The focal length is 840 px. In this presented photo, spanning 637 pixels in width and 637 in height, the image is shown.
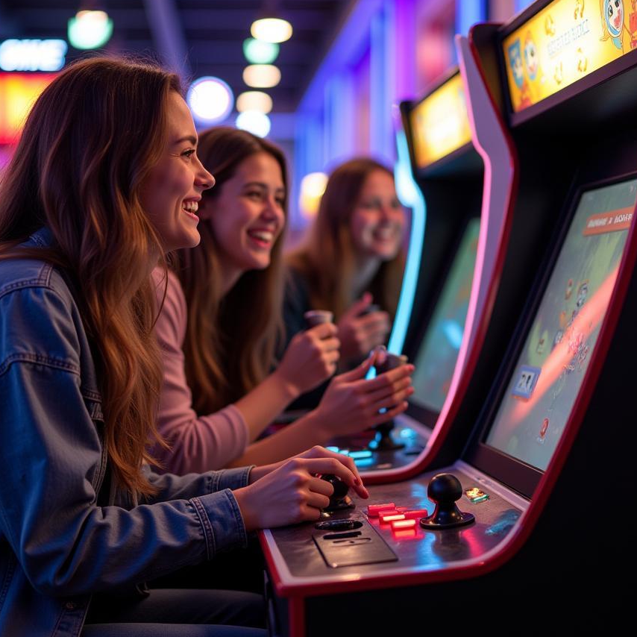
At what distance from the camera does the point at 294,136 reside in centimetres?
1461

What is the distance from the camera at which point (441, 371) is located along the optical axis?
7.21 feet

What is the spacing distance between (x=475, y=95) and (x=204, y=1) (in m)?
6.89

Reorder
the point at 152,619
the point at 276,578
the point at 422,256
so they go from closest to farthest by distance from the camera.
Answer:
the point at 276,578 → the point at 152,619 → the point at 422,256

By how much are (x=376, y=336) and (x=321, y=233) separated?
1.80 feet

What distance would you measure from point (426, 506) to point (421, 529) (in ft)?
0.47

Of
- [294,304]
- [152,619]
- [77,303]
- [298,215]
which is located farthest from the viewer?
[298,215]

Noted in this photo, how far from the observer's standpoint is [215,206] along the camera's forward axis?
2.17 meters

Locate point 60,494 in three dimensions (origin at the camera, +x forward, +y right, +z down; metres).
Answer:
(1.05, -0.32, 0.22)

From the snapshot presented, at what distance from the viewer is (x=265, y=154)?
7.34ft

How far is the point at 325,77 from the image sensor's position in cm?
947

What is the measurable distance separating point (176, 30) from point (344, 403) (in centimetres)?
744

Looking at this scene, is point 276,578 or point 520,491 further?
point 520,491

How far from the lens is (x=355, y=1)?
260 inches

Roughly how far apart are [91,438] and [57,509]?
10cm

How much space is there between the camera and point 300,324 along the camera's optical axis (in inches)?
111

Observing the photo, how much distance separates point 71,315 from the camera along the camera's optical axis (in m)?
1.15

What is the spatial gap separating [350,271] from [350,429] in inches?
50.1

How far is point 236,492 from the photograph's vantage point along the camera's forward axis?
1234 mm

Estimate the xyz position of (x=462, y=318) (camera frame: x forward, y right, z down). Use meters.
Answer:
(2.19, 0.37, 0.00)

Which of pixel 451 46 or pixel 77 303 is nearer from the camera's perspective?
pixel 77 303

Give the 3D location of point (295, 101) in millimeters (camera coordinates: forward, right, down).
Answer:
(12398, -336, -3211)

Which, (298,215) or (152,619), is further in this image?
(298,215)
